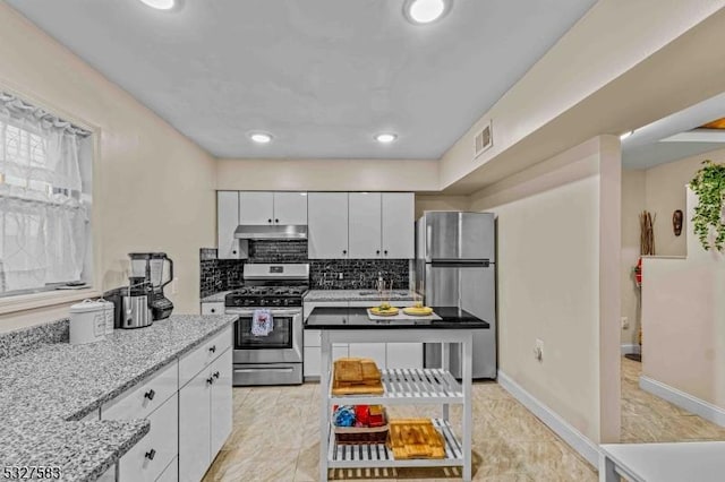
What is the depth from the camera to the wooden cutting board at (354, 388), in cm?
230.3
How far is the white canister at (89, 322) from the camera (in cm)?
192.4
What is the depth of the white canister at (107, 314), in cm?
204.9
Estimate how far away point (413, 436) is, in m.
2.447
